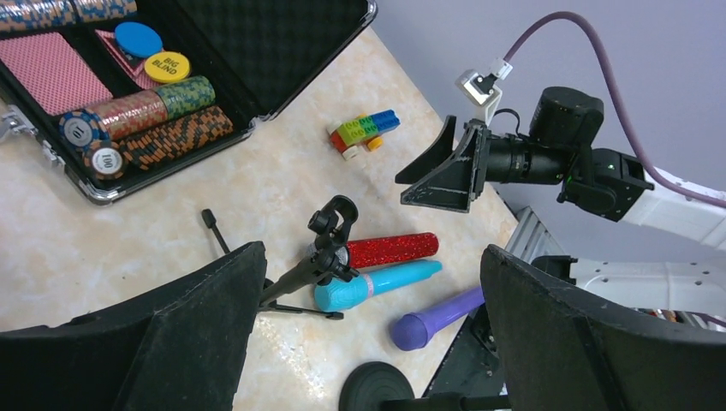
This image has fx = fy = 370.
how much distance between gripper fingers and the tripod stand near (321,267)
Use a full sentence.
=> The gap between the jaw tips and the tripod stand near (321,267) is about 14.1 cm.
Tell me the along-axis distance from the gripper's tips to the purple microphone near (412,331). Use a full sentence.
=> Moving straight along its axis, the tool tip reaches the level of the purple microphone near (412,331) after 10.9 cm.
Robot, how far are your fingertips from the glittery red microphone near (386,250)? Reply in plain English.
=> Straight-line range from the fingertips to the glittery red microphone near (386,250): 39.0 cm.
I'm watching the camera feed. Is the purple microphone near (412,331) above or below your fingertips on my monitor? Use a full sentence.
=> In the 2D image, the purple microphone near (412,331) is below the fingertips.
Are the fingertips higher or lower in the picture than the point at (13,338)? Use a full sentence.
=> The fingertips are higher in the picture.
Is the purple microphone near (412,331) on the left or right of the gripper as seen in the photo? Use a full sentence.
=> Relative to the gripper, the purple microphone near (412,331) is on the right.
